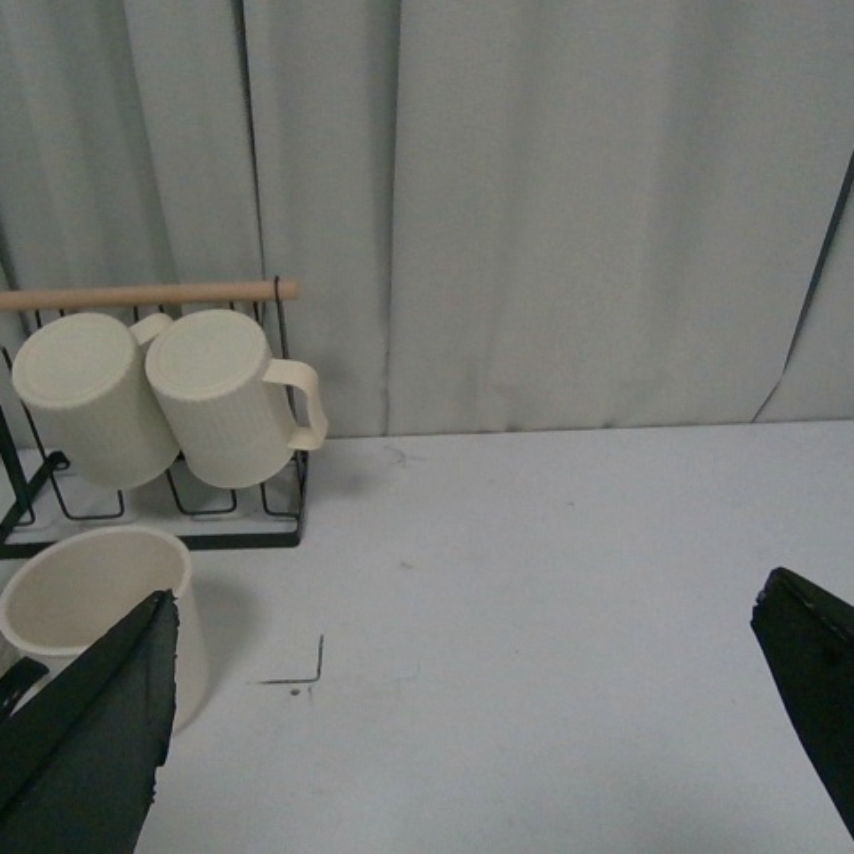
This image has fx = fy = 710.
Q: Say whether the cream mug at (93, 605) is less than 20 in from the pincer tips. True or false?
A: True
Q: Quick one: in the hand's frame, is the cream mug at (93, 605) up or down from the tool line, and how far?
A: Down: 8.3 in
